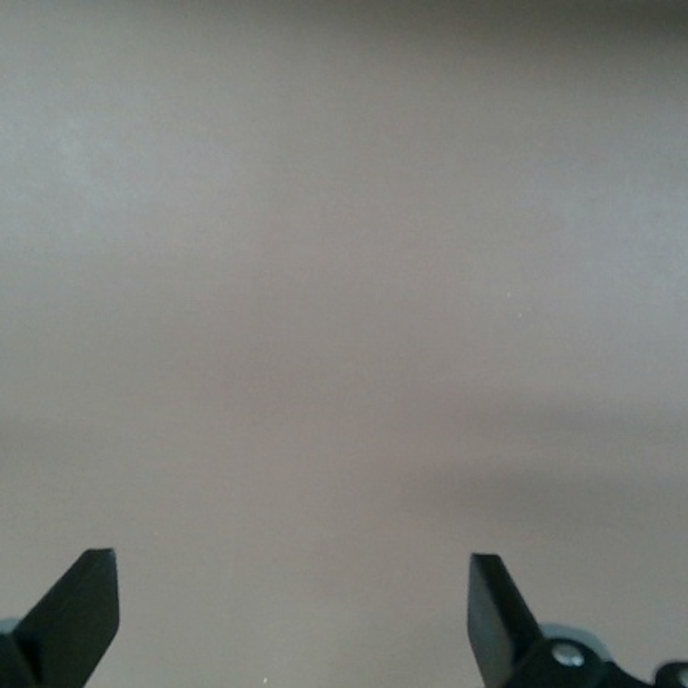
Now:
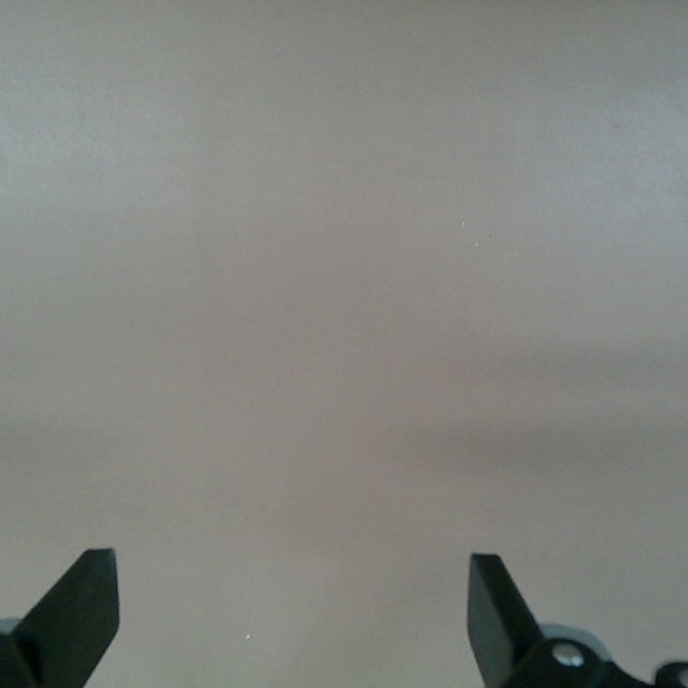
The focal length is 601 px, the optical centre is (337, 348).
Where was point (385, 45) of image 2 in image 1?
[450, 123]
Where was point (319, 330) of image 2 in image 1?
[363, 381]
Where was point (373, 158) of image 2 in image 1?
[429, 225]
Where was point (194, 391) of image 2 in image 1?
[237, 430]
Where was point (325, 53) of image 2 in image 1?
[393, 125]
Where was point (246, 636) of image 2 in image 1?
[261, 675]
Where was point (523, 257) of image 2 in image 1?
[562, 329]
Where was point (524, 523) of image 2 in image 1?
[544, 585]
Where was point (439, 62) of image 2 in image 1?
[498, 143]
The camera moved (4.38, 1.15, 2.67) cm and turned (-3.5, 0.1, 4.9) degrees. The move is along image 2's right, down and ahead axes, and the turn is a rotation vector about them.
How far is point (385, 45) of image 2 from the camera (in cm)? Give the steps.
In image 1: (450, 123)
Lens distortion: small
Without the rotation = (450, 123) rotated by (3.5, -0.1, -4.9) degrees = (430, 71)
Parallax in x = 430 − 385 = 45 px
Pixels from centre = 430 − 337 = 93 px
Depth = (focal length × move right − pixels from centre × move ahead) / parallax = (601 × 4.38 − 93 × 2.67) / 45 = (2632.38 − 248.31) / 45 = 2384.07 / 45 = 53.0 cm
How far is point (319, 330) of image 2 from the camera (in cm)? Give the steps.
In image 1: (363, 381)
Lens distortion: small
Without the rotation = (363, 381) rotated by (3.5, -0.1, -4.9) degrees = (363, 342)
Parallax in x = 363 − 319 = 44 px
Pixels from centre = 363 − 337 = 26 px
Depth = (focal length × move right − pixels from centre × move ahead) / parallax = (601 × 4.38 − 26 × 2.67) / 44 = (2632.38 − 69.42) / 44 = 2562.96 / 44 = 58.2 cm
